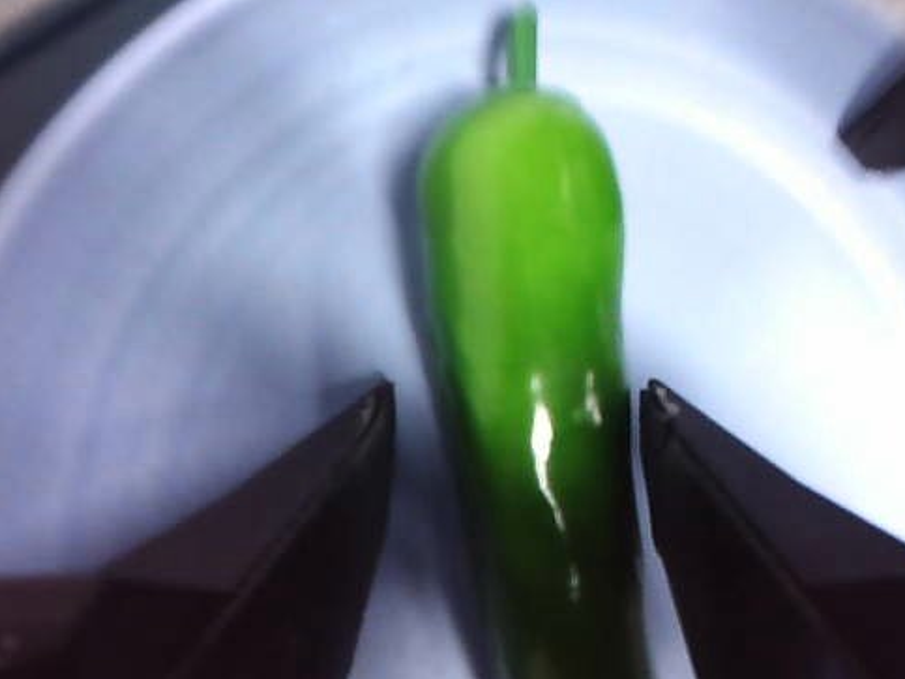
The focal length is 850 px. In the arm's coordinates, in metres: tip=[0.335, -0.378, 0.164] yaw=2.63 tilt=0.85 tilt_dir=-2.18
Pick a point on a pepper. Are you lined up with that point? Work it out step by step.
Pepper: at (525, 276)
Going straight down, the gripper lands at: (519, 411)
Gap right in the image ≈ 0.000 m
Gap up in the image ≈ 0.015 m
Image right, in the arm's axes = (cos(yaw), sin(yaw)) = (cos(2.63), sin(2.63)) = (-0.872, 0.490)
Image up, in the arm's axes = (-sin(yaw), cos(yaw)) = (-0.490, -0.872)
Move = gap right * image right + gap up * image up = 0.000 * (-0.872, 0.490) + 0.015 * (-0.490, -0.872) = (-0.007, -0.013) m
Target = tip + move = (0.335, -0.378) + (-0.007, -0.013) = (0.328, -0.391) m
Length of the move = sqrt((-0.007)^2 + (-0.013)^2) = 0.015 m
Lined up (within 0.02 m)? 0.015 < 0.02, so yes
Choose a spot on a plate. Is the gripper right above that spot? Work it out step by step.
Plate: at (806, 316)
Going straight down, the gripper lands at: (519, 411)
Gap right in the image ≈ 0.063 m
Gap up in the image ≈ 0.030 m
Image right, in the arm's axes = (cos(yaw), sin(yaw)) = (cos(2.63), sin(2.63)) = (-0.872, 0.490)
Image up, in the arm's axes = (-sin(yaw), cos(yaw)) = (-0.490, -0.872)
Move = gap right * image right + gap up * image up = 0.063 * (-0.872, 0.490) + 0.030 * (-0.490, -0.872) = (-0.070, 0.005) m
Target = tip + move = (0.335, -0.378) + (-0.070, 0.005) = (0.265, -0.373) m
Length of the move = sqrt((-0.070)^2 + 0.005^2) = 0.070 m
Lined up (within 0.02 m)? 0.070 >= 0.02, so no
